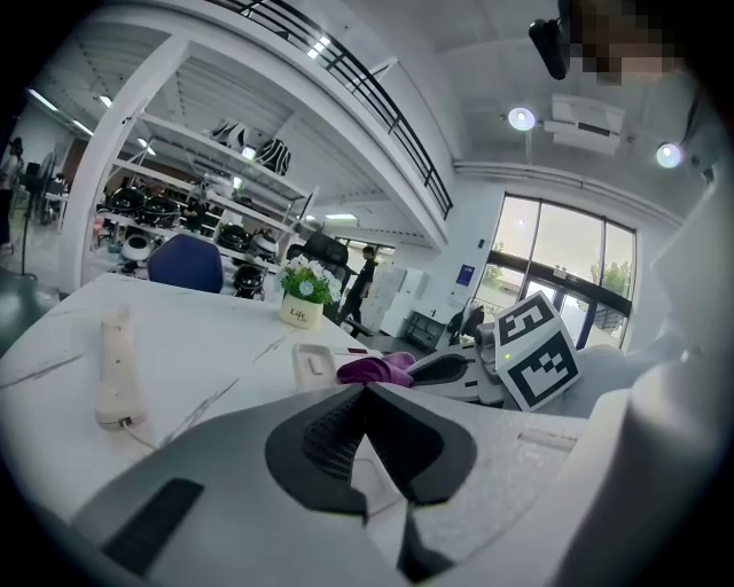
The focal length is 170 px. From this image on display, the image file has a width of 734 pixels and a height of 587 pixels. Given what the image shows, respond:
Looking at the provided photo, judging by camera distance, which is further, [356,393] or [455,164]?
[455,164]

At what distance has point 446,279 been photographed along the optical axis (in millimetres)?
3702

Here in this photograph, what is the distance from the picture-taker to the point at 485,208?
3.345 metres

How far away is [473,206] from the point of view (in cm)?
352.1

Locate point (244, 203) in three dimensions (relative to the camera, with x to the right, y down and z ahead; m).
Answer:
(-1.188, -0.913, 1.404)

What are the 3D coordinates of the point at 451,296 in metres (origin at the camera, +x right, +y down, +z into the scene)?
(1.899, 0.026, 3.574)

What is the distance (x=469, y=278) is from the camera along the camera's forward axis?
11.149 feet

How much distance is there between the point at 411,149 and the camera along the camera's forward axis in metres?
2.441

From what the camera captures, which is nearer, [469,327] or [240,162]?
[240,162]

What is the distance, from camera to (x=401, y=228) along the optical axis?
14.194ft

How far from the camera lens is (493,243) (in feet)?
10.909

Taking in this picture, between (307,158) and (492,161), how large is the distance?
4.274 meters

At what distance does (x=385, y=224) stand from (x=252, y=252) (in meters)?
3.609

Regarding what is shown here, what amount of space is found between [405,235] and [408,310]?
6.839ft

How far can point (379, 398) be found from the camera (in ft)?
0.284

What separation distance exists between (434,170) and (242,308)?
13.284 ft

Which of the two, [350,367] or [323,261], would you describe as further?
[323,261]
